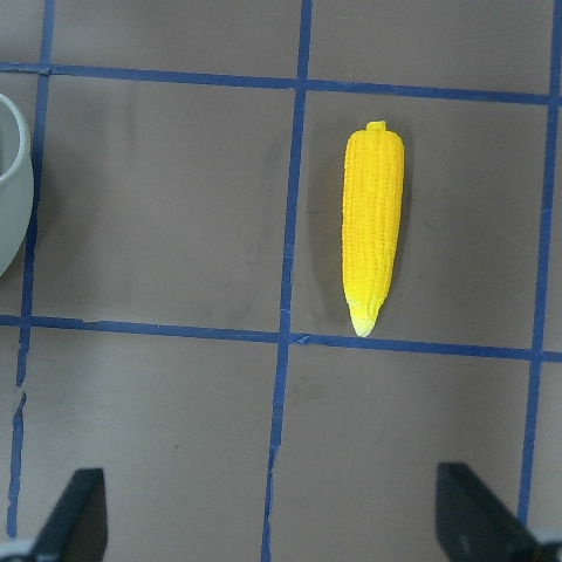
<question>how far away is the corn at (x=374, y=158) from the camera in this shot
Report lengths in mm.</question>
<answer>Maybe 466 millimetres.</answer>
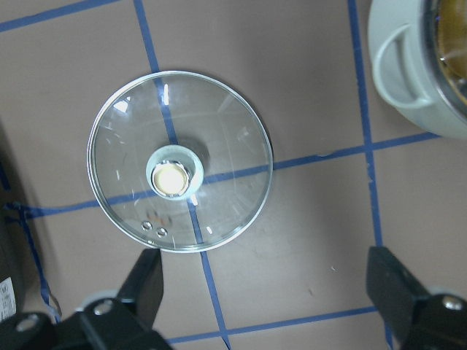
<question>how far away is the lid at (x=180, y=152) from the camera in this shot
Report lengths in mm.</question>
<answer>Maybe 396 millimetres.</answer>
